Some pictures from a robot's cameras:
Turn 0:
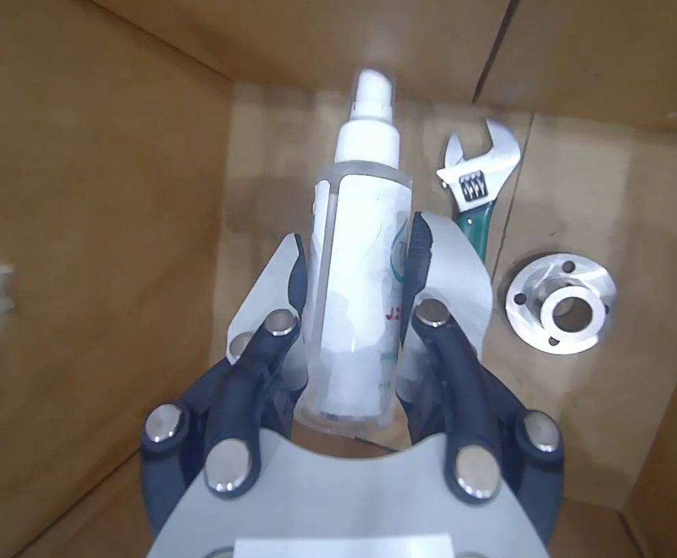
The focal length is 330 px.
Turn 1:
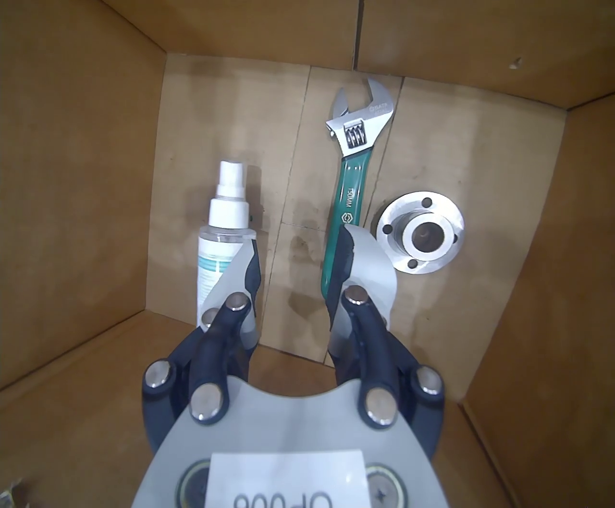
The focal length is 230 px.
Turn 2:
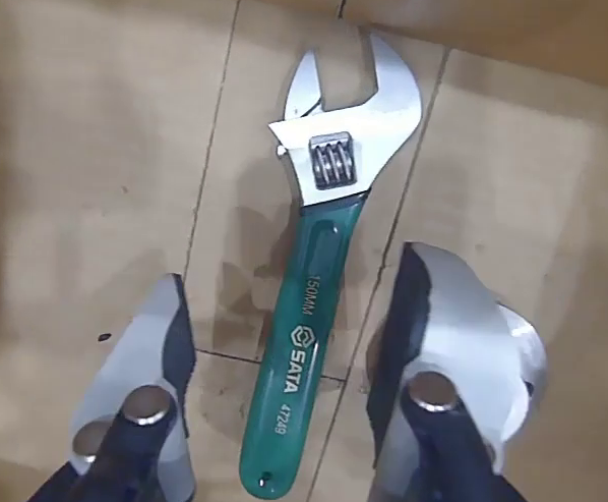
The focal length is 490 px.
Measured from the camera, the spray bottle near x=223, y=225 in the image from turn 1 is 14.5 cm away.
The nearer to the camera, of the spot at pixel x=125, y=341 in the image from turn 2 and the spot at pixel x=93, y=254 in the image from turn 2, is the spot at pixel x=125, y=341 in the image from turn 2.
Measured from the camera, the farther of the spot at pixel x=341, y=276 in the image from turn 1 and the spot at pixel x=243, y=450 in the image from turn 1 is the spot at pixel x=341, y=276 in the image from turn 1.
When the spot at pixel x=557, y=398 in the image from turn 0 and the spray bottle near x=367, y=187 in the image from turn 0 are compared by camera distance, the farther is the spot at pixel x=557, y=398 in the image from turn 0.
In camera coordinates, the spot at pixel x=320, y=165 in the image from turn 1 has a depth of 16.8 cm.
